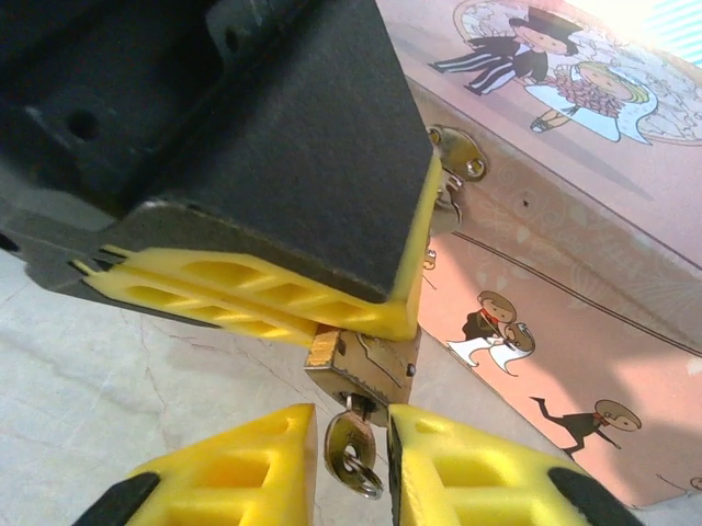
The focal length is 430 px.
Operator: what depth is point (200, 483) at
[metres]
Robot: 0.064 metres
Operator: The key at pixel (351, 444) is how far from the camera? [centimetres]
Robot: 8.8 centimetres
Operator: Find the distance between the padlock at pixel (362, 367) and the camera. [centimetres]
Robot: 8.3 centimetres
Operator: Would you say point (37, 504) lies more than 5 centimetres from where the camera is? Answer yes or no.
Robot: Yes
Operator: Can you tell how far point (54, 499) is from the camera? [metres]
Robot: 0.114 metres
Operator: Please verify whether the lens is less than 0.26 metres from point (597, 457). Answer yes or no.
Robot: Yes
